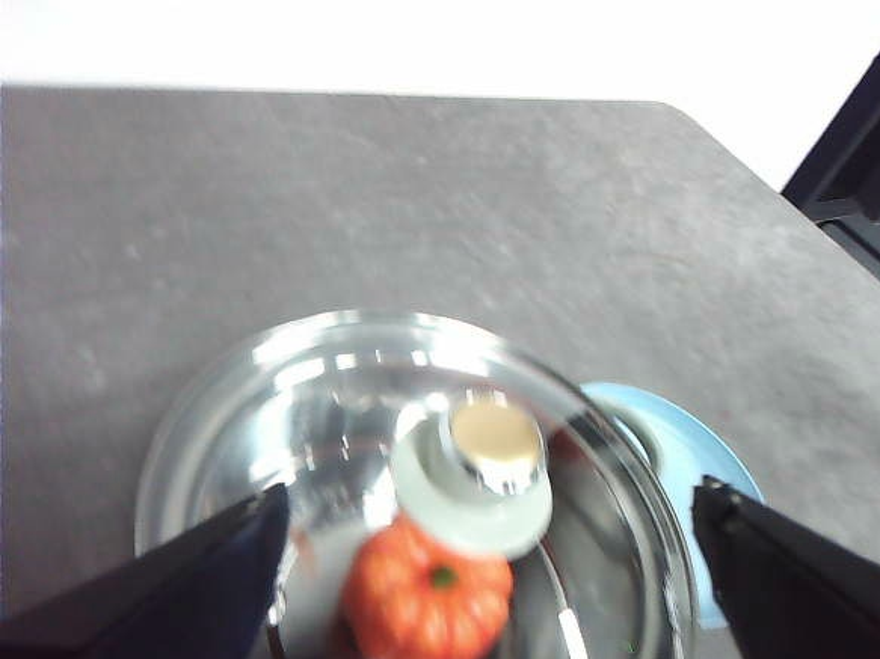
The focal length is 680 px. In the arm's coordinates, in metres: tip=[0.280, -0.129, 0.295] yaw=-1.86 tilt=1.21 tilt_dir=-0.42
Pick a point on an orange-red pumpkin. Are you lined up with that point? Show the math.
Orange-red pumpkin: at (424, 611)
Spot straight below the gripper: below the picture
Error right in the picture ≈ 0.026 m
Error up in the picture ≈ 0.069 m
Picture right, in the arm's axes = (cos(yaw), sin(yaw)) = (cos(-1.86), sin(-1.86)) = (-0.285, -0.958)
Picture up, in the arm's axes = (-sin(yaw), cos(yaw)) = (0.958, -0.285)
Move = error right × picture right + error up × picture up = 0.026 × (-0.285, -0.958) + 0.069 × (0.958, -0.285) = (0.059, -0.045) m
Target = tip + move = (0.280, -0.129) + (0.059, -0.045) = (0.339, -0.174) m
Distance to move = √(0.059² + (-0.045)²) = 0.074 m
Lined up (within 0.02 m)? 0.074 ≥ 0.02, so no
